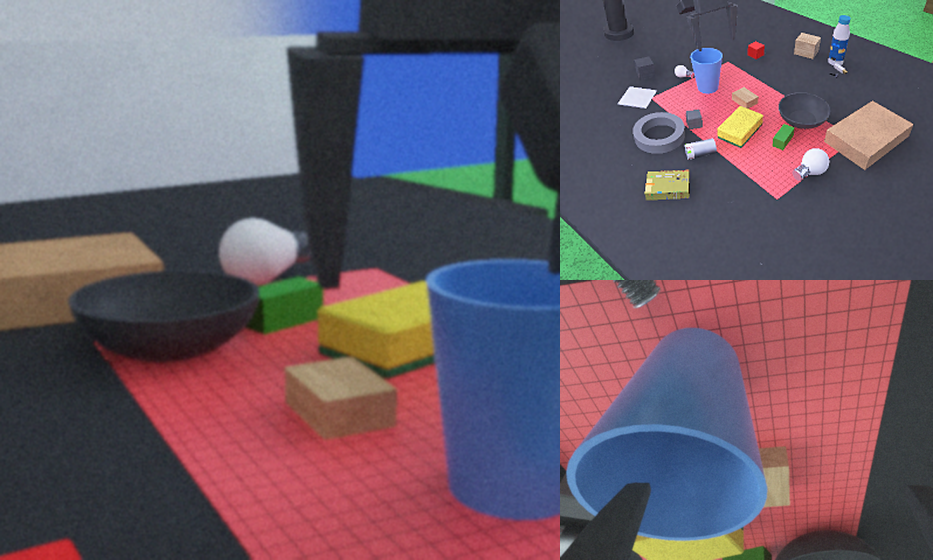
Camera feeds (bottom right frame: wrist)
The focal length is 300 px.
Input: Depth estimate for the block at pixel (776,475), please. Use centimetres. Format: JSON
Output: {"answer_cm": 23.4}
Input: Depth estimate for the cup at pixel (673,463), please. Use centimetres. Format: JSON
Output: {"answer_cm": 17.1}
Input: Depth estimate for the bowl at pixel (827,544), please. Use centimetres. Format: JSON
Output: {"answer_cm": 29.0}
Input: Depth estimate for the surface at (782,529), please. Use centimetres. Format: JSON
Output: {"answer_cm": 33.2}
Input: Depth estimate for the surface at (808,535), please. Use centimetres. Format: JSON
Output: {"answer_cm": 31.2}
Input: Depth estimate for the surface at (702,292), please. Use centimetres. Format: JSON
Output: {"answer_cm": 16.0}
